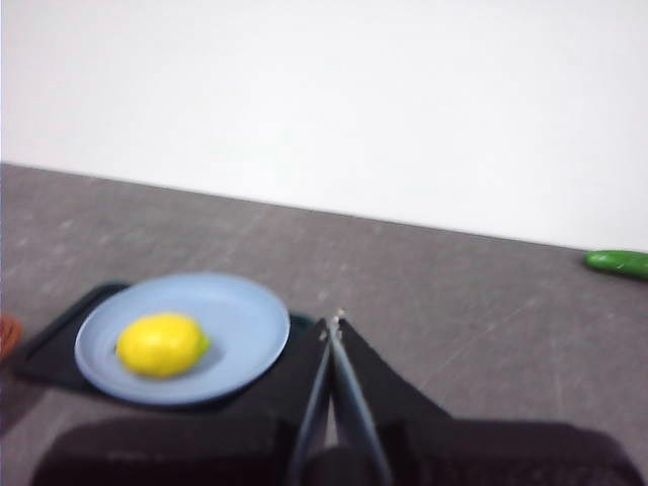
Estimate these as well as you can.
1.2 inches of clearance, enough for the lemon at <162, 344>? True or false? False
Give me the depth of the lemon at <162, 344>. The lemon at <162, 344> sits 15.9 inches from the camera.
